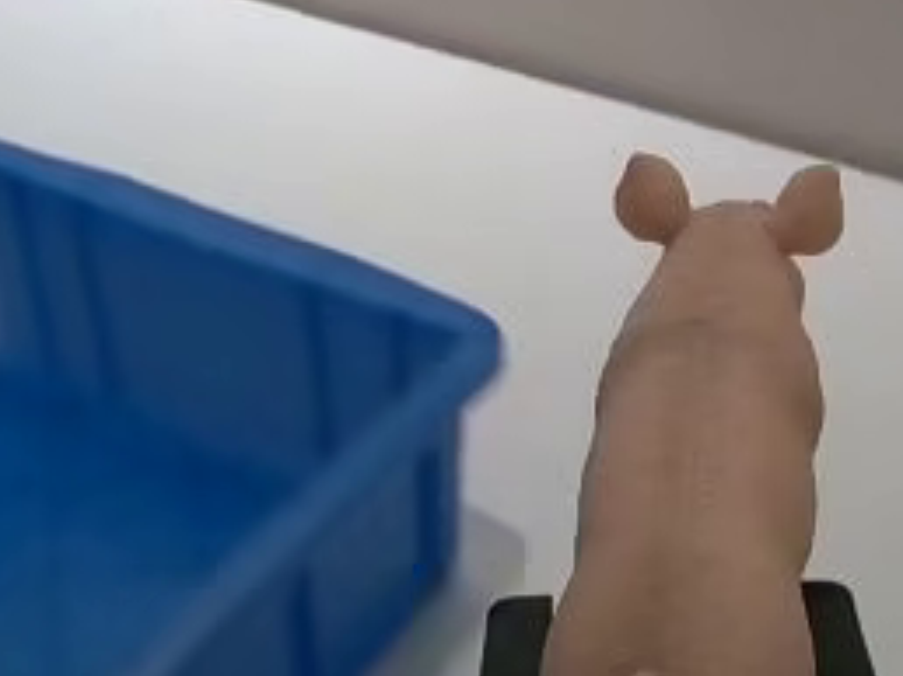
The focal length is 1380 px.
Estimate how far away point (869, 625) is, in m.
0.356
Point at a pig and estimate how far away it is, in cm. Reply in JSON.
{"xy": [680, 660], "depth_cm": 15.0}
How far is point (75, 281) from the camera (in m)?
0.373
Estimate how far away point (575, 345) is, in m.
0.442
